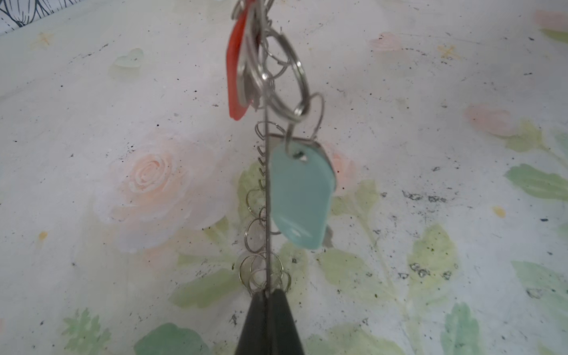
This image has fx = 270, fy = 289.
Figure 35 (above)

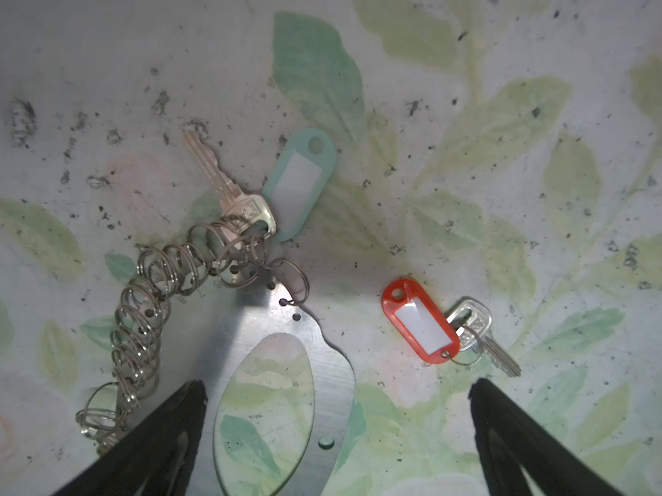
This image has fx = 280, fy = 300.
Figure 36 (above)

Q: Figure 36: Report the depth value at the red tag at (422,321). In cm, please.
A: The depth is 13.6 centimeters.
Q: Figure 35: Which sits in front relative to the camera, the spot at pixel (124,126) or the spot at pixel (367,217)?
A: That's the spot at pixel (367,217).
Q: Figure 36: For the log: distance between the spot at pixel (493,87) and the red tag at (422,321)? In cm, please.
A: My estimate is 10.1 centimeters.
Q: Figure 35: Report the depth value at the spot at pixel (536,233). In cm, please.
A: It's 20.4 centimeters away.
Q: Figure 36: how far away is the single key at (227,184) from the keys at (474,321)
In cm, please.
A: I'd say 13.3 centimeters.
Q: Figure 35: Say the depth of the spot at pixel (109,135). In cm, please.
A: It's about 24.8 centimeters away.
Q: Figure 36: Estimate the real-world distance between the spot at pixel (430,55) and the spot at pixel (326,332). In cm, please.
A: approx 12.4 centimeters
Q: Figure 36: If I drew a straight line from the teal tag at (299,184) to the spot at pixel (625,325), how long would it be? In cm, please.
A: ~17.8 centimeters
